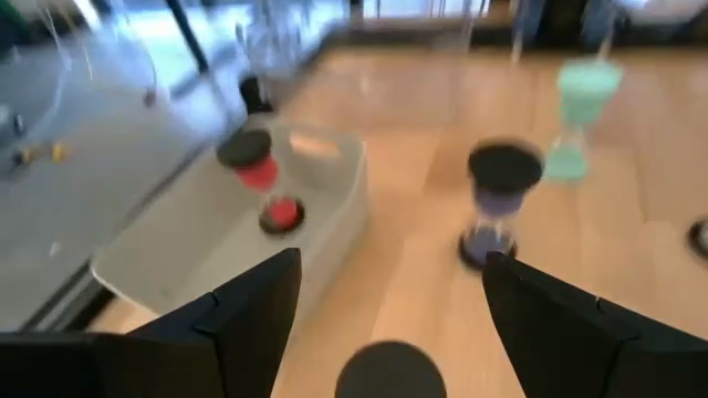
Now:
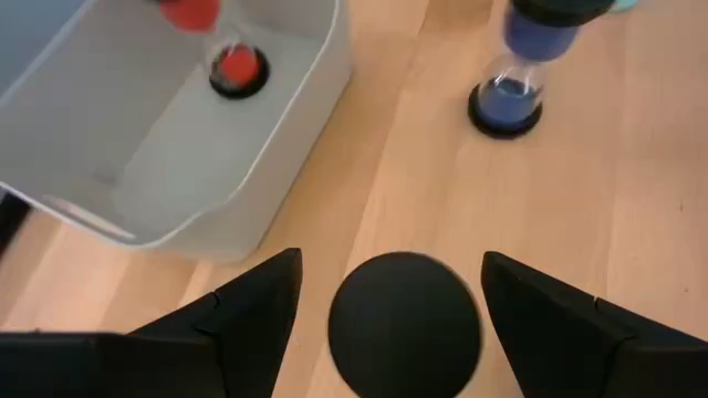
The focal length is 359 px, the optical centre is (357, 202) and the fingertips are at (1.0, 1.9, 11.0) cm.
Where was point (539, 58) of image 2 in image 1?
[498, 214]
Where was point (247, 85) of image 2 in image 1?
[287, 224]
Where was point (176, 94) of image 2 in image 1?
[231, 230]
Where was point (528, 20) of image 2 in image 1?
[486, 190]
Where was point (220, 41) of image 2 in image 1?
[271, 193]
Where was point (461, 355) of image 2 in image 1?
out of view
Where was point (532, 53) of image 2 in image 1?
[493, 212]
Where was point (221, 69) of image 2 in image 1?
[270, 211]
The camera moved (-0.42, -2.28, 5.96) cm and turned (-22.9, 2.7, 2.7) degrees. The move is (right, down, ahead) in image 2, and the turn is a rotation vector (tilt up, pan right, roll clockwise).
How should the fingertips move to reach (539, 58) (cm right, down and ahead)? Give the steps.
Match in image 1: (498, 214)
Lens distortion: small
Without the rotation = (498, 214) rotated by (22.9, -2.7, -2.7) degrees = (485, 59)
Shift in x = 485 - 539 = -54 px
Pixels from centre = 485 - 357 = 128 px
Depth = (focal length * move right - pixels from centre * move ahead) / shift = (359 * (-0.42) - 128 * 5.96) / (-54) = (-150.78 - 762.88) / (-54) = -913.66 / (-54) = 16.9 cm
Right of the camera ~ 8.7 cm
Down from the camera ~ -6.9 cm
From the fingertips = (right, down, depth) - fingertips = (8.7, -6.9, 16.9) - (1.0, 1.9, 11.0) = (7.7, -8.8, 5.9) cm
Would closing now pinch that exact spot? no
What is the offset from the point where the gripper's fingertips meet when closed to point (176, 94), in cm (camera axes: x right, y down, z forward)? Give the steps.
Match in image 1: (231, 230)
Lens distortion: small
Without the rotation = (231, 230) rotated by (22.9, -2.7, -2.7) degrees = (203, 88)
Shift in x = 203 - 176 = 27 px
Pixels from centre = 203 - 357 = -154 px
Depth = (focal length * move right - pixels from centre * move ahead) / shift = (359 * (-0.42) - (-154) * 5.96) / 27 = (-150.78 - (-917.84)) / 27 = 767.06 / 27 = 28.4 cm
Right of the camera = (x - centre x) * depth / focal length = (176 - 357) * 28.4 / 359 = -14.3 cm
Down from the camera = (y - centre y) * depth / focal length = (94 - 202) * 28.4 / 359 = -8.5 cm
From the fingertips = (right, down, depth) - fingertips = (-14.3, -8.5, 28.4) - (1.0, 1.9, 11.0) = (-15.3, -10.4, 17.4) cm
Would closing now pinch that exact spot? no
